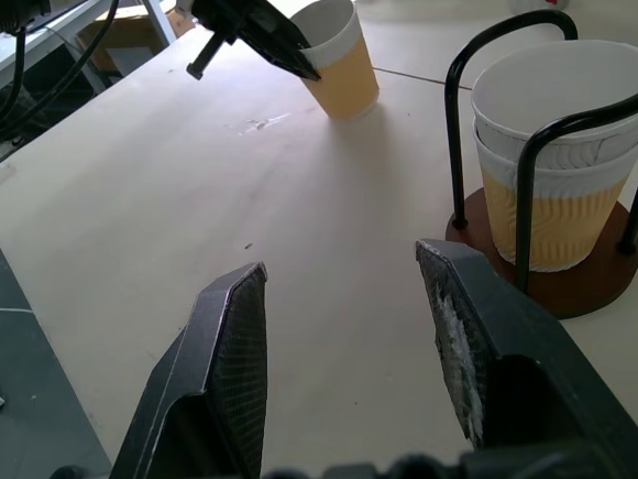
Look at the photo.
Given point 506,129 and point 206,118, return the one farther from the camera. Use a full sentence. -> Between point 206,118 and point 506,129, the one that lies farther from the camera is point 206,118.
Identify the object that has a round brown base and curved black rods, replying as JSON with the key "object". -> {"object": "cup holder"}
Is point 177,363 located more distant from the camera compared to point 409,178? Yes or no? -> no
Is the distance from the camera to the lone paper cup near 338,56 smaller than the distance from the camera to point 504,106? Yes or no? -> no
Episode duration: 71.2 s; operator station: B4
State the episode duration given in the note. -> 71.2 s
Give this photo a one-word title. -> Gripper
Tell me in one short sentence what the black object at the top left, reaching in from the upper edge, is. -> It is another robot gripper.
